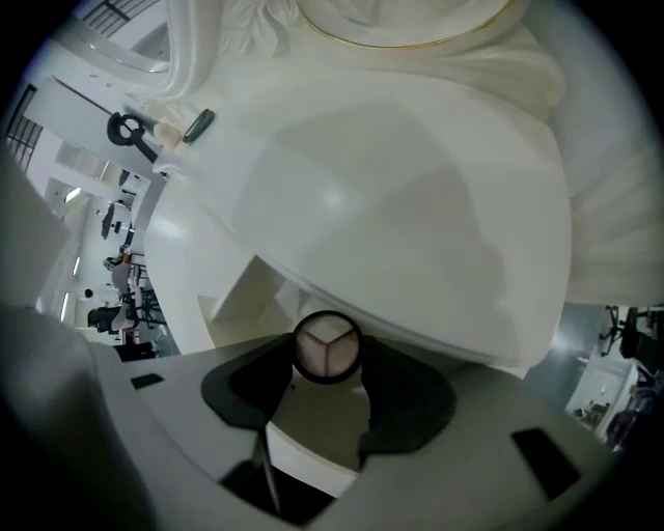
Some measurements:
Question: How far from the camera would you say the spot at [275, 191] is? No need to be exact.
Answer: 9 centimetres

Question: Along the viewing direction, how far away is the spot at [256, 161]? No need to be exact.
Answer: 9 centimetres

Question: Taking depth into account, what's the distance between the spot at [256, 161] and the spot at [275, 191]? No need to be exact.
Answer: 4 centimetres

